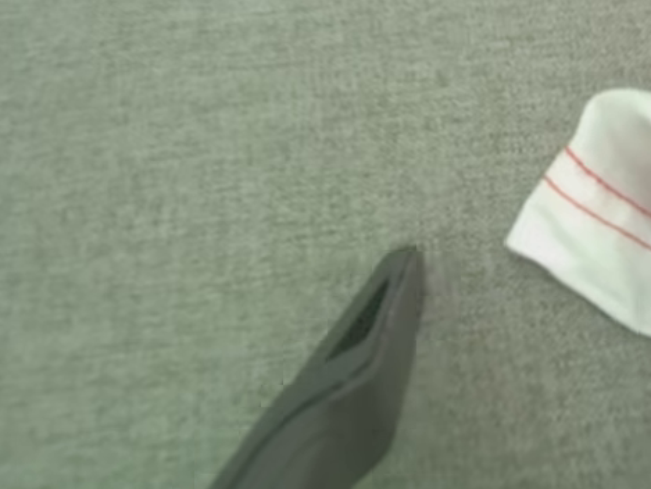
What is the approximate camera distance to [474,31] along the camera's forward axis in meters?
0.126

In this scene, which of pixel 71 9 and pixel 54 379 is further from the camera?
pixel 71 9

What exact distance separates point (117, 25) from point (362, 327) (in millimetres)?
87

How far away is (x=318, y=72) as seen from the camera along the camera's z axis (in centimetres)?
12.9

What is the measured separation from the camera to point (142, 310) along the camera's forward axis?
0.375ft

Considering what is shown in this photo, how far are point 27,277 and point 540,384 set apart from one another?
82 millimetres

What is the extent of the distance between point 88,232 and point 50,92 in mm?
34

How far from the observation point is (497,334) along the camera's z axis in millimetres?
97

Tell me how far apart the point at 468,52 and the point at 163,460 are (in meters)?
0.084

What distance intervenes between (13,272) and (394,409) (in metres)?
0.067

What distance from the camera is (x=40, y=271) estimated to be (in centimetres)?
12.3

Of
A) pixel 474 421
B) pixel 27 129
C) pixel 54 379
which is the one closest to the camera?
pixel 474 421

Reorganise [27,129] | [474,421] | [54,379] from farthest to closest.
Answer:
1. [27,129]
2. [54,379]
3. [474,421]

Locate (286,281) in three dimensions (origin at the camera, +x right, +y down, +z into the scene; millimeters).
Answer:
(-5, 6, 110)

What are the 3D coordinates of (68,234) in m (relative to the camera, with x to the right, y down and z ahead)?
(-0.039, -0.002, 0.125)

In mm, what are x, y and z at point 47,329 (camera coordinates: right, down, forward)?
(-39, 13, 117)

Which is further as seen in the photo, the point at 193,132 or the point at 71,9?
the point at 71,9

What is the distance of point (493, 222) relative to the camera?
0.345 ft

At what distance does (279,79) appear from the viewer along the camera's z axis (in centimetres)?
13.1

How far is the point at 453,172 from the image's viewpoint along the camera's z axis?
0.112 m

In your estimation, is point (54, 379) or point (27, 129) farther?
point (27, 129)

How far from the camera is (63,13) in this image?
6.06 inches

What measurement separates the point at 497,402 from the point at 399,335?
1.7 cm
